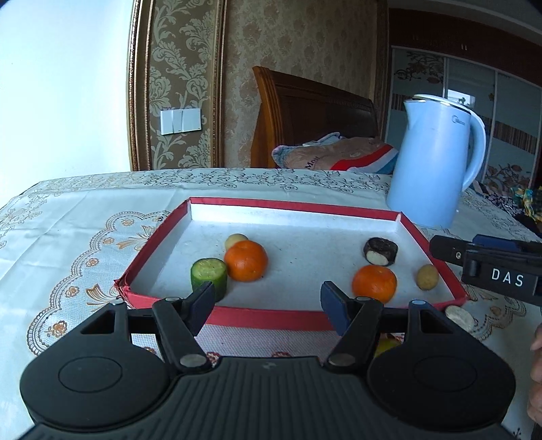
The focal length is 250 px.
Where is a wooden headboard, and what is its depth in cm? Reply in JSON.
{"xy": [300, 110], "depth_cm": 130.4}
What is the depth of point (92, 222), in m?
0.332
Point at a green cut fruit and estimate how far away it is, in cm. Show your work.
Pixel: (206, 269)
Edges: (190, 280), (227, 280)
Size in pixels = 227 − 190 = 37 px
Physical size ≈ 3.2 cm
Distance = focal length × physical size / size in pixels = 250 × 3.2 / 37 = 21.6 cm
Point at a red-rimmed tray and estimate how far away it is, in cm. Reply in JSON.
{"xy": [313, 243], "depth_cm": 31.9}
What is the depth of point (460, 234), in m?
0.370
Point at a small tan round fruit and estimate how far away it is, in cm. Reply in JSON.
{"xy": [428, 274], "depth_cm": 23.6}
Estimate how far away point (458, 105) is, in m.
0.303
